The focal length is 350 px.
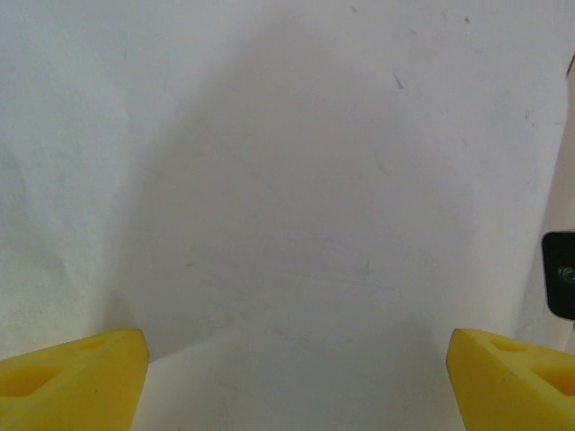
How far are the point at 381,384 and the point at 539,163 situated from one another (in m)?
0.216

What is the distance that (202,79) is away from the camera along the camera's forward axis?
0.327 feet

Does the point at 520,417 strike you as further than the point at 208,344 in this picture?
No

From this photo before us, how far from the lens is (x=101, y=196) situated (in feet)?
0.290

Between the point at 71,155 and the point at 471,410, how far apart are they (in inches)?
4.41

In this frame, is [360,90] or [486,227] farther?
[486,227]

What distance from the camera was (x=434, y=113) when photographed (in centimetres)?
17.4

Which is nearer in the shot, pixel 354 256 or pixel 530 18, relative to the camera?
pixel 354 256

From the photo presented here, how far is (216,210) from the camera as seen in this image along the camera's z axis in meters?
0.109

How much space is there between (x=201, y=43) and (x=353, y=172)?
7.5 cm

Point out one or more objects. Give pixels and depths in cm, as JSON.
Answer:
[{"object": "white sheet", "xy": [296, 197], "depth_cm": 12.8}]

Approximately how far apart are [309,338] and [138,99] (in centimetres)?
10.6

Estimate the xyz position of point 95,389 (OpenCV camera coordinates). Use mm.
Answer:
(-40, 35, 71)

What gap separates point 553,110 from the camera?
0.276 metres

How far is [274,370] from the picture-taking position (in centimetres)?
13.4

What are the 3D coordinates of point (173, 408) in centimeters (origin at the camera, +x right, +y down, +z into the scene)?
(-3.7, 6.0, 11.0)

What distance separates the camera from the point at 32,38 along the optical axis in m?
0.075

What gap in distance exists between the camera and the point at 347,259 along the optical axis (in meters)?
0.150
